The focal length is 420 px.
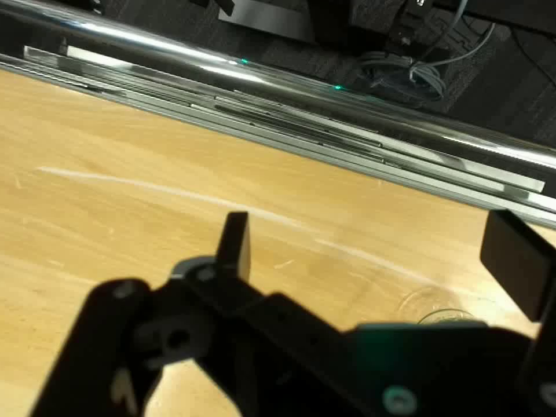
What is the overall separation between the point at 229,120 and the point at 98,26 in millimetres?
144

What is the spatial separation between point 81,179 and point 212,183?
11.1 centimetres

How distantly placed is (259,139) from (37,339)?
0.279 meters

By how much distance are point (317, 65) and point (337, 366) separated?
3.563 ft

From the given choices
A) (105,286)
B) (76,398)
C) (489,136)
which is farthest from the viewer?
(489,136)

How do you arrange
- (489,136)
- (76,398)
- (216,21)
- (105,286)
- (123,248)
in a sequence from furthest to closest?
(216,21)
(123,248)
(489,136)
(105,286)
(76,398)

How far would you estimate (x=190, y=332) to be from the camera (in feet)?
0.375

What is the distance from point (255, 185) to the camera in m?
0.352

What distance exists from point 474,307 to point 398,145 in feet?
0.478

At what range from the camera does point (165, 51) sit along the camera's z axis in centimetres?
37.2

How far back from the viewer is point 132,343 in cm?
9.1

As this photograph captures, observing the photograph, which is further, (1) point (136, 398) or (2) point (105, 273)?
(2) point (105, 273)

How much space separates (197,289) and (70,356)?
0.031 m

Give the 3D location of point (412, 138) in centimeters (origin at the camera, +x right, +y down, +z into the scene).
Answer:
(11.1, -5.8, 34.5)

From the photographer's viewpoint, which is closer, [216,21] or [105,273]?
[105,273]

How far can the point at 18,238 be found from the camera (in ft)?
1.267

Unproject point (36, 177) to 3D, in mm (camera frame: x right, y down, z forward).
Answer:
(-203, -26, 372)

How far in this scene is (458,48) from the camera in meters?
1.007

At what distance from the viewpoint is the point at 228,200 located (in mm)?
359

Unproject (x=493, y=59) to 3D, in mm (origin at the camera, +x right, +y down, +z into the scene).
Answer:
(517, -358, 993)

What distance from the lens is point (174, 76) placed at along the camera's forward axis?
1.225 ft

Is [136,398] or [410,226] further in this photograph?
[410,226]

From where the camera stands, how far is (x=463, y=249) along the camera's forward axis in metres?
0.331
